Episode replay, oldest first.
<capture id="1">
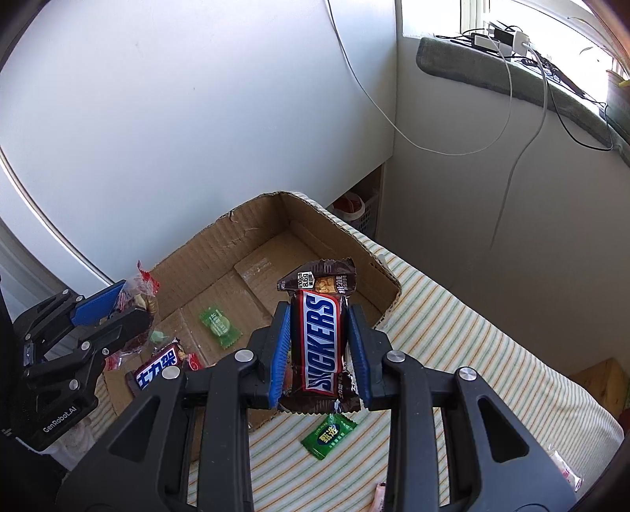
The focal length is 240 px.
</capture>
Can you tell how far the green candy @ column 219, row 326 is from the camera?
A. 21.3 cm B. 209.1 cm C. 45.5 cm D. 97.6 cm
A

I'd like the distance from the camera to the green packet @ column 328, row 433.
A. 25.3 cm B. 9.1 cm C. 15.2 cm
C

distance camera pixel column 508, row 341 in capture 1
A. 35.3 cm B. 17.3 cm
B

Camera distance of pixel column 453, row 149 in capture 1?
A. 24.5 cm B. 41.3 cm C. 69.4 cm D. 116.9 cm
B

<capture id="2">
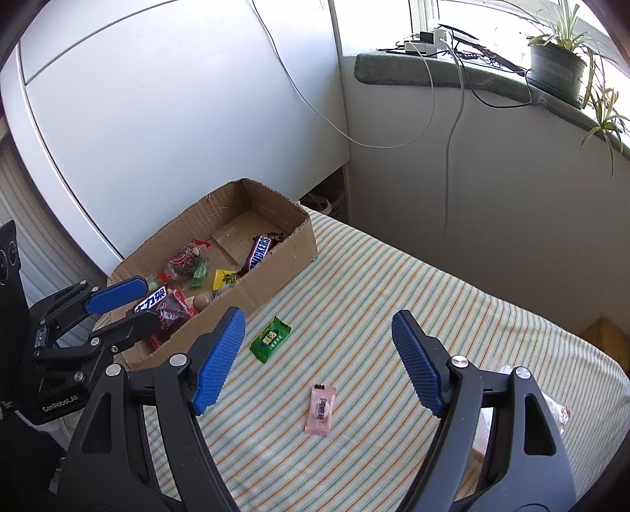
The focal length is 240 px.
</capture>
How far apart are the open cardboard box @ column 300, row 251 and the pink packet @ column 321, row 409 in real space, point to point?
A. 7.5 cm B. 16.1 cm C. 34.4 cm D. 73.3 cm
B

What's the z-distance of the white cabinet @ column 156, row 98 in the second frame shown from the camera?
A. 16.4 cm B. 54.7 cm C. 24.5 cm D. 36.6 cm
C

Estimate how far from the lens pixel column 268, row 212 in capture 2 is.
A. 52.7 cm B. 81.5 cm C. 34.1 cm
C

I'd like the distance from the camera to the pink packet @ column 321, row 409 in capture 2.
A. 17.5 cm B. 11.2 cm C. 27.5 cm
A

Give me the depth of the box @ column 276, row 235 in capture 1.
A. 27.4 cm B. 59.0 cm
A

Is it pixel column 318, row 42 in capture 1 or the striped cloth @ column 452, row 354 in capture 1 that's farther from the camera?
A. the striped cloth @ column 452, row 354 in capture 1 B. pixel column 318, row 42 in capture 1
B

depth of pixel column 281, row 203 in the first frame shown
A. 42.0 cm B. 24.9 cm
B

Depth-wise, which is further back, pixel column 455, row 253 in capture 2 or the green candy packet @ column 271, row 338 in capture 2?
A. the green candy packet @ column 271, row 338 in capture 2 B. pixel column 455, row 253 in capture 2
B

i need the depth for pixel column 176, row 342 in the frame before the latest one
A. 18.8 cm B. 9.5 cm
A

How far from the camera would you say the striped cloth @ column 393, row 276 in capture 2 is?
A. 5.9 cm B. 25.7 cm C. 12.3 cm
B

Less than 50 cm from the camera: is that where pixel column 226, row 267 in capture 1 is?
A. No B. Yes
B

